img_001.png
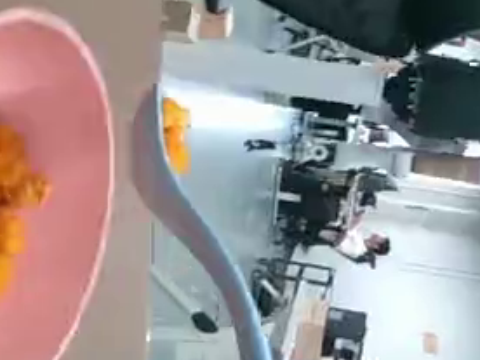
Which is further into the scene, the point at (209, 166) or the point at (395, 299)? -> The point at (395, 299).
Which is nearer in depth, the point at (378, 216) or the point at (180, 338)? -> The point at (180, 338).
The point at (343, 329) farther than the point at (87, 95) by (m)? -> About 2.24m.
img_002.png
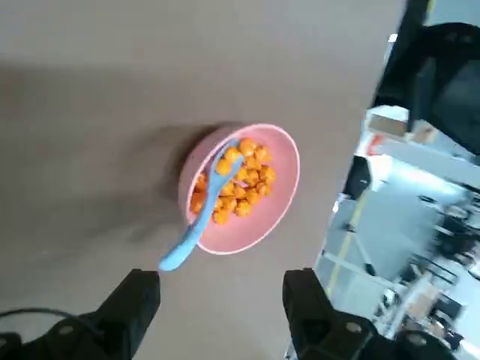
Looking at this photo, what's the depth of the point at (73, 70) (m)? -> About 0.19m.
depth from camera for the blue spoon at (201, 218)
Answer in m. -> About 0.25m.
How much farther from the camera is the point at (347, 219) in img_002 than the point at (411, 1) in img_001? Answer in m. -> 1.53m.
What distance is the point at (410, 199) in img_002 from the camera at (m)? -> About 3.84m.
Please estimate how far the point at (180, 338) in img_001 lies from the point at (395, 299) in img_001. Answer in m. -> About 5.29m.
